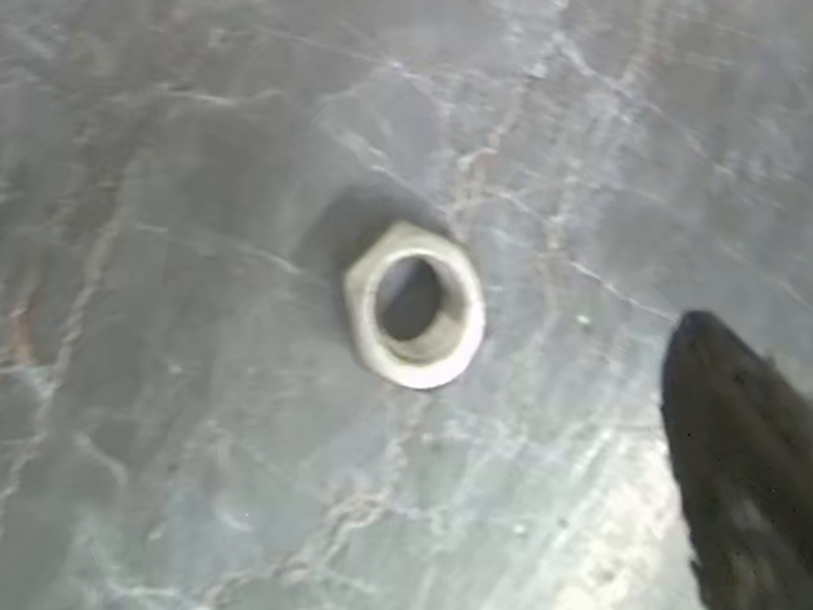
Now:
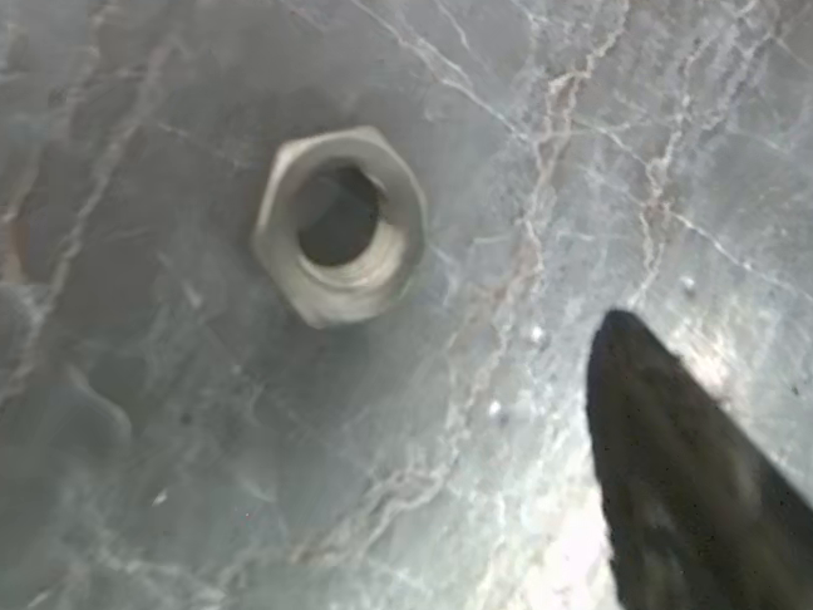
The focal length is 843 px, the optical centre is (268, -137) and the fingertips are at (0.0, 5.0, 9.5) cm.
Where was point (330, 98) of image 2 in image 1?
[278, 189]
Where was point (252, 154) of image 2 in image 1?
[215, 242]
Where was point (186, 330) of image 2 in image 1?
[168, 394]
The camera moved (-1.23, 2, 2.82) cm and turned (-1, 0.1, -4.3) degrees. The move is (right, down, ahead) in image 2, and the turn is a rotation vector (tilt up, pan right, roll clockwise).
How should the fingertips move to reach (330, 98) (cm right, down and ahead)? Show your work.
Match in image 1: (278, 189)
Lens distortion: small
Corrected for the turn = (278, 189) rotated by (1, -0.1, 4.3) degrees = (253, 172)
Disparity in x = 253 - 330 = -77 px
Pixels from centre = 253 - 268 = -15 px
Depth = (focal length * move right - pixels from centre * move ahead) / disparity = (843 * (-1.23) - (-15) * 2.82) / (-77) = (-1036.89 - (-42.3)) / (-77) = -994.59 / (-77) = 12.9 cm
Right of the camera ≈ 1.0 cm
Down from the camera ≈ 3.4 cm
From the fingertips = (right, down, depth) - fingertips = (1.0, 3.4, 12.9) - (0.0, 5.0, 9.5) = (1.0, -1.6, 3.4) cm
Would closing now pinch that exact spot? no
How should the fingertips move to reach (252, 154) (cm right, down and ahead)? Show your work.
Match in image 1: (215, 242)
Lens distortion: small
Corrected for the turn = (215, 242) rotated by (1, -0.1, 4.3) degrees = (186, 219)
Disparity in x = 186 - 252 = -66 px
Pixels from centre = 186 - 268 = -82 px
Depth = (focal length * move right - pixels from centre * move ahead) / disparity = (843 * (-1.23) - (-82) * 2.82) / (-66) = (-1036.89 - (-231.24)) / (-66) = -805.65 / (-66) = 12.2 cm
Right of the camera ≈ -0.2 cm
Down from the camera ≈ 4.0 cm
From the fingertips = (right, down, depth) - fingertips = (-0.2, 4.0, 12.2) - (0.0, 5.0, 9.5) = (-0.2, -1.0, 2.7) cm
Would closing now pinch that exact spot? no
